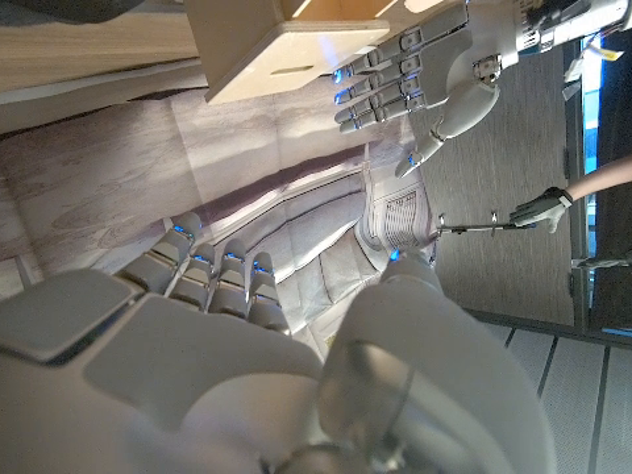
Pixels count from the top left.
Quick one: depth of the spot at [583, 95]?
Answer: 161.0 cm
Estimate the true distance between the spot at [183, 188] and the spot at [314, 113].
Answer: 38.7 cm
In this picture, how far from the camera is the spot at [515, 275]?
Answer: 201.8 cm
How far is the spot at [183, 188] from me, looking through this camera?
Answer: 45.6 cm
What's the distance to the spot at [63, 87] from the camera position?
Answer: 37.3 cm
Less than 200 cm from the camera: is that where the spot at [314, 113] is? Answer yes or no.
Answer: Yes
